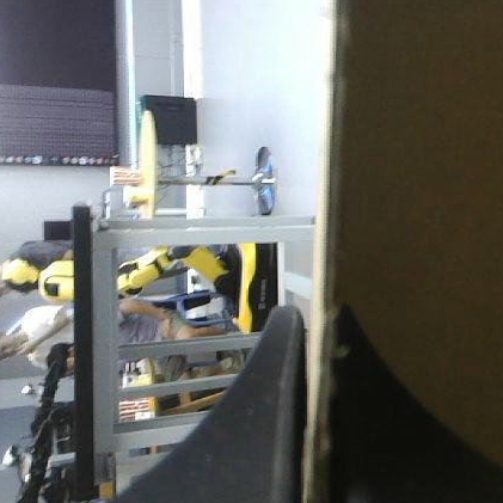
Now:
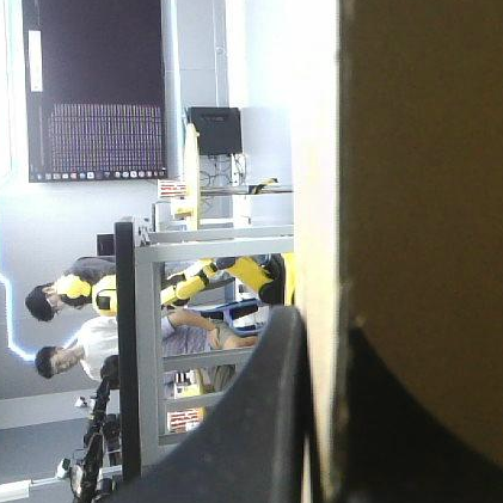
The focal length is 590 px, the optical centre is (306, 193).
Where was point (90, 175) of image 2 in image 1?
[36, 159]
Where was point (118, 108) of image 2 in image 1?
[68, 92]
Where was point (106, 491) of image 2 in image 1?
[56, 479]
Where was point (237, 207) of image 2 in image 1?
[191, 198]
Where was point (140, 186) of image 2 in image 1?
[90, 173]
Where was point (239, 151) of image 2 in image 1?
[194, 141]
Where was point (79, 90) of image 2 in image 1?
[27, 71]
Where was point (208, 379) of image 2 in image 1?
[159, 369]
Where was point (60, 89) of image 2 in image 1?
[6, 69]
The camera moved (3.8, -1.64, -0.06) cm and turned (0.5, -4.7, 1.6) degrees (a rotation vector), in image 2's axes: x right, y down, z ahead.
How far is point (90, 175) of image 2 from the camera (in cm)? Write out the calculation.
Same point in image 1: (36, 159)
Lens distortion: small
With the camera's turn undone = (36, 159) rotated by (-0.5, 4.7, -1.6) degrees = (92, 172)
Disparity in y = 172 - 175 = -3 px, too small to triangulate
Depth ≈ 566.3 cm
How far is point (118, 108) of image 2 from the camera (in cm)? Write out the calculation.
Same point in image 1: (68, 92)
Lens distortion: small
With the camera's turn undone = (68, 92) rotated by (-0.5, 4.7, -1.6) degrees = (120, 106)
Disparity in x = 120 - 118 = 2 px, too small to triangulate
Depth ≈ 568.4 cm
